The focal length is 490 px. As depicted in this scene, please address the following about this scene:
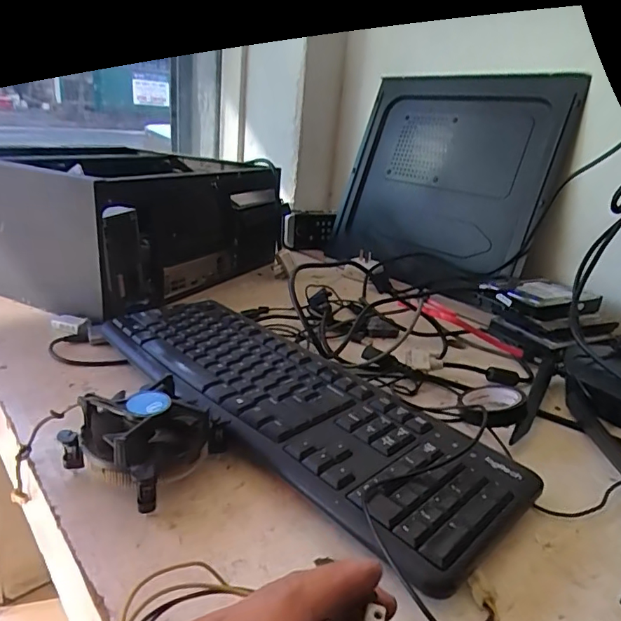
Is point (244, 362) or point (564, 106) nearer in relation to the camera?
point (244, 362)

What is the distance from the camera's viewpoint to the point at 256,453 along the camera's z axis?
37.1cm

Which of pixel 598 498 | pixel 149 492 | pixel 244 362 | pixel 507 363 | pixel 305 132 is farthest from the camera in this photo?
pixel 305 132

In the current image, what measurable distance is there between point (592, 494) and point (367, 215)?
603mm

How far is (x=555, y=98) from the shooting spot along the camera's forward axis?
0.644 metres

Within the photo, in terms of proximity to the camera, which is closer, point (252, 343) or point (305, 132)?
point (252, 343)

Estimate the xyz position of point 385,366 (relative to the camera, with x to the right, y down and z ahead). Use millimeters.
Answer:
(80, 61, 525)

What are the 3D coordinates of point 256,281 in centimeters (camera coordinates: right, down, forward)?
(-8.4, -4.6, 76.5)

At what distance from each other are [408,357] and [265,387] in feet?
0.587

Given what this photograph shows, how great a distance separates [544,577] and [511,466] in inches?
3.07

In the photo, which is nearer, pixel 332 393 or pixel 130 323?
pixel 332 393

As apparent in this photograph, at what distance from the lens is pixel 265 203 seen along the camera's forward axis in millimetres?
749

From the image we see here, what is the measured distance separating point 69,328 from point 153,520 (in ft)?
0.993

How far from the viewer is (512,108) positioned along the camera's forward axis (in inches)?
27.04

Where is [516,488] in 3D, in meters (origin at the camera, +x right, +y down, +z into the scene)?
(0.146, 0.126, 0.345)

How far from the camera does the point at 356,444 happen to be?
37.3 cm

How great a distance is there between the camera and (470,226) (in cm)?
73.8

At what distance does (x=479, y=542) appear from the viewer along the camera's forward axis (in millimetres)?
301

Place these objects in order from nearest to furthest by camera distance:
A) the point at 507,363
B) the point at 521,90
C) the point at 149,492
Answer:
the point at 149,492
the point at 507,363
the point at 521,90

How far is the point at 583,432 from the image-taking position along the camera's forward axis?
45.4 centimetres

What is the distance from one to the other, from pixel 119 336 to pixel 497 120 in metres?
0.591

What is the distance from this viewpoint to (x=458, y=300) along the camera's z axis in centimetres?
73.1

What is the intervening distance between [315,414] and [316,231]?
0.574m
